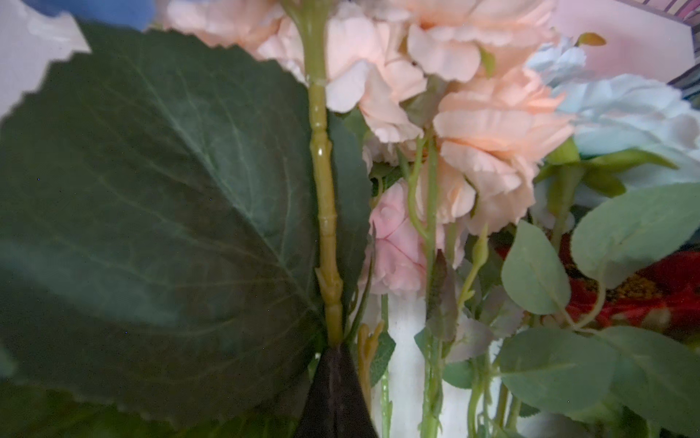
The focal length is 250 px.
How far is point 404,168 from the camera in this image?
0.371 feet

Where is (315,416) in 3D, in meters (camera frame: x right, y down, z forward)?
(-0.005, 0.047, 0.061)

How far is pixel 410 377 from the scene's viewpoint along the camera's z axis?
149 mm

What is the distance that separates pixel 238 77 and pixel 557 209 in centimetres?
15.9

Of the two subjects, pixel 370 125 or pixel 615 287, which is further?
pixel 615 287

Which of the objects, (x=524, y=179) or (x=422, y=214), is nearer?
(x=524, y=179)

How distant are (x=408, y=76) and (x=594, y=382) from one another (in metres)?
0.14

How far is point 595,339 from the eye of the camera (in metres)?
0.10

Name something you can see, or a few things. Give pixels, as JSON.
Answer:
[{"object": "big leaf", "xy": [170, 212]}, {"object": "red sunflower", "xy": [675, 285]}]

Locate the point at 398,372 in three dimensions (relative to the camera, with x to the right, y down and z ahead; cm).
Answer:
(3.8, 8.7, 14.8)

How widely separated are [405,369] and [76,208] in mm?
164

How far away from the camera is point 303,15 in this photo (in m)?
0.07

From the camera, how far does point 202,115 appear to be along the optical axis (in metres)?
0.06

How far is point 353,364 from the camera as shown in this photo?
0.08 metres

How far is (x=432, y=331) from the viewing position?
0.11 m

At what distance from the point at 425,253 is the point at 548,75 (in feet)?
0.33

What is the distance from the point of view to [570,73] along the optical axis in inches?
4.59

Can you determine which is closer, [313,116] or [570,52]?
[313,116]
